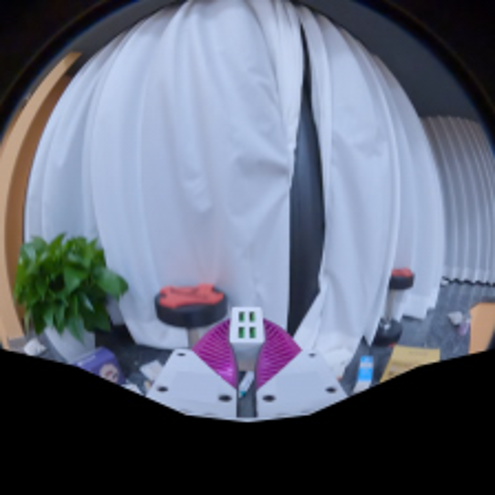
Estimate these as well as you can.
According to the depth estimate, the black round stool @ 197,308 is 34.1cm from the camera.
